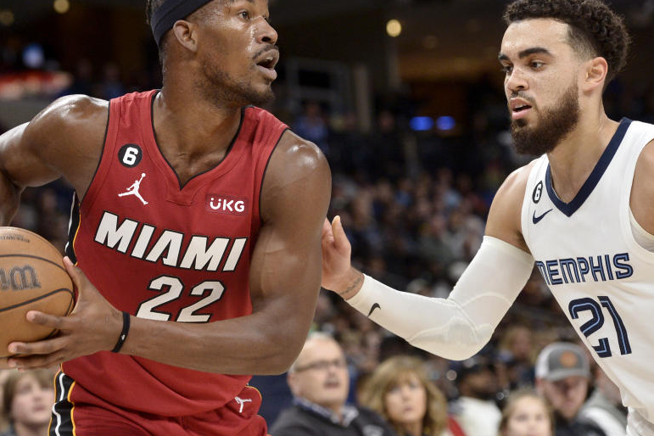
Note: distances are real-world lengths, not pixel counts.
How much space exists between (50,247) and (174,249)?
44 centimetres

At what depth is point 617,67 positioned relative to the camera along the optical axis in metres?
3.45

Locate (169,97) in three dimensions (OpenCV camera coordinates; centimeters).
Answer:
(-52, -40, 320)

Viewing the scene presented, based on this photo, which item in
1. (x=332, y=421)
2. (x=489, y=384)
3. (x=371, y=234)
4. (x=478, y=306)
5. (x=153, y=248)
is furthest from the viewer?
(x=371, y=234)

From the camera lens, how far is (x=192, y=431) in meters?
3.09

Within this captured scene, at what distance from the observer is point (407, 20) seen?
2336 centimetres

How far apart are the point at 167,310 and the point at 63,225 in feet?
26.5

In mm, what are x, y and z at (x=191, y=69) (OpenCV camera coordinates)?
(-447, -487, 3179)

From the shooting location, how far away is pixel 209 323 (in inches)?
106

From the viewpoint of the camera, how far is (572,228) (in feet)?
10.6

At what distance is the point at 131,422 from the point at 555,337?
8.26 meters

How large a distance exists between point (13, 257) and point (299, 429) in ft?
10.0

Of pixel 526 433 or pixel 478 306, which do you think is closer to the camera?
pixel 478 306

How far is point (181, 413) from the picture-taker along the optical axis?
10.1 ft

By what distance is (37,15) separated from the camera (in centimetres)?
2267

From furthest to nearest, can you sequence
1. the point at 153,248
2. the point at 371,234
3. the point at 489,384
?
1. the point at 371,234
2. the point at 489,384
3. the point at 153,248

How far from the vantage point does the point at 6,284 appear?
252cm

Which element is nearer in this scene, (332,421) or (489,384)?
(332,421)

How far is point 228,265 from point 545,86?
121cm

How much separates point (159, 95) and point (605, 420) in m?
4.60

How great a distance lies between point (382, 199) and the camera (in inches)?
636

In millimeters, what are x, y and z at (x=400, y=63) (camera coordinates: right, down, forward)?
(2103, -4413, 27601)

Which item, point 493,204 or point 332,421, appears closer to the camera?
point 493,204
